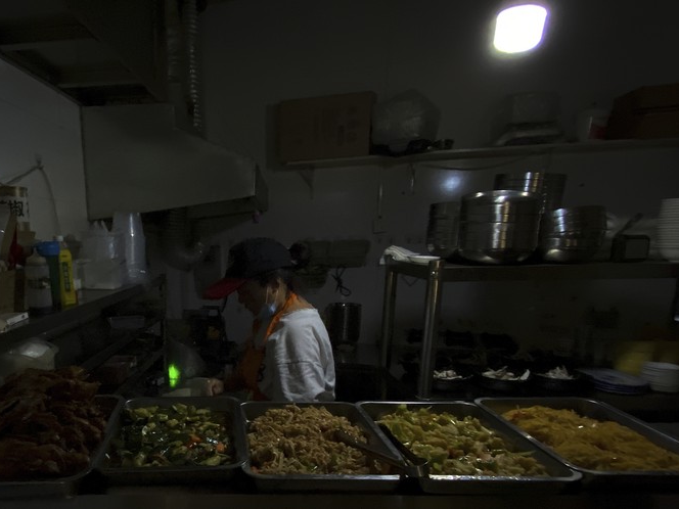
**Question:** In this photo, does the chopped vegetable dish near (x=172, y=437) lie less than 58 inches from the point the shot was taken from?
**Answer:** yes

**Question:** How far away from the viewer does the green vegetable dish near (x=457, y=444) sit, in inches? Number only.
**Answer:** 32.9

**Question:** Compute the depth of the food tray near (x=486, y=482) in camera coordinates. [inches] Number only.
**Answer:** 27.6

